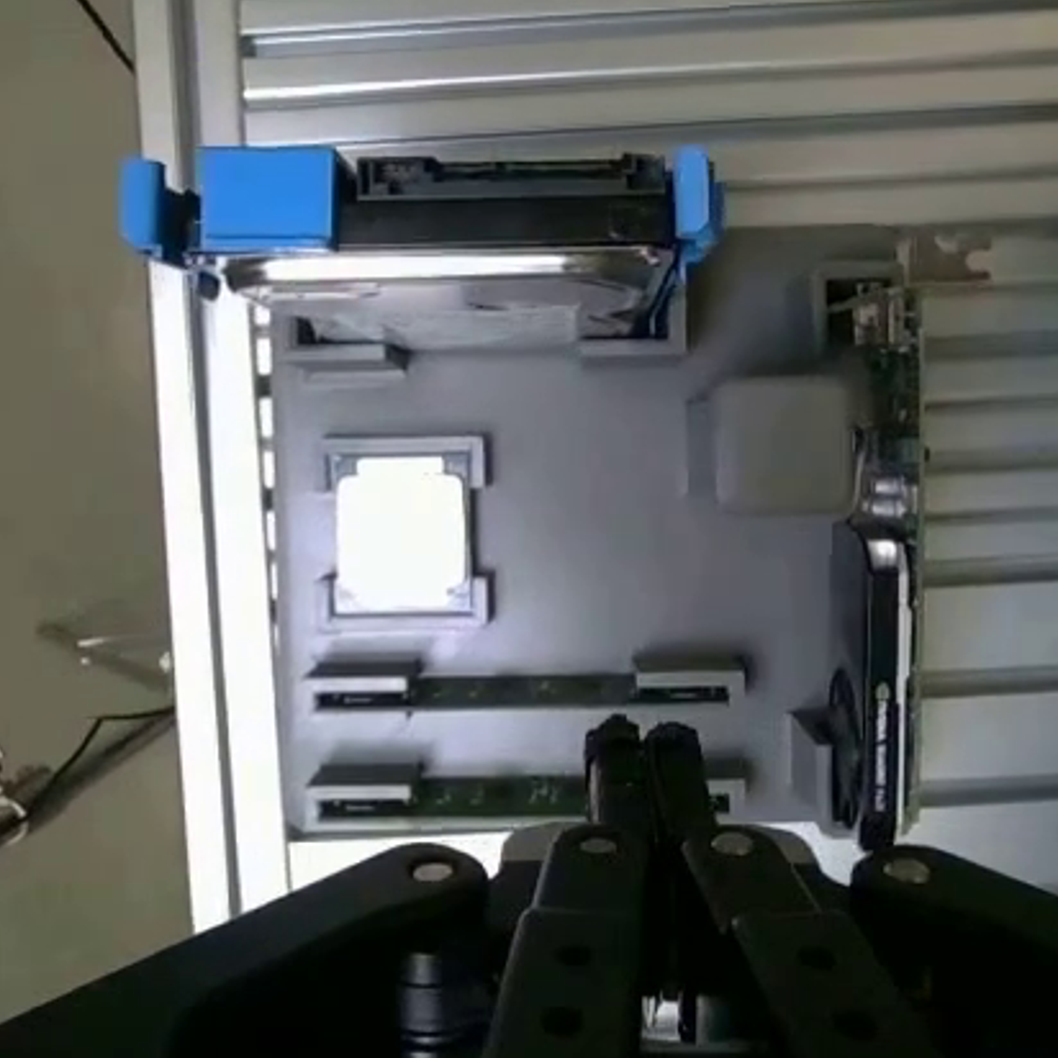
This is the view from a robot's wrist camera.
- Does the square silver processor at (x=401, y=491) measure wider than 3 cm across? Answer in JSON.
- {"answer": true}
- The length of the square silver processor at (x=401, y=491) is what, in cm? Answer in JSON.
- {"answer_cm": 6}
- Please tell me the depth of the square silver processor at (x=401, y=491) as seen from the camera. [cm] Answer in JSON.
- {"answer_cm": 34}
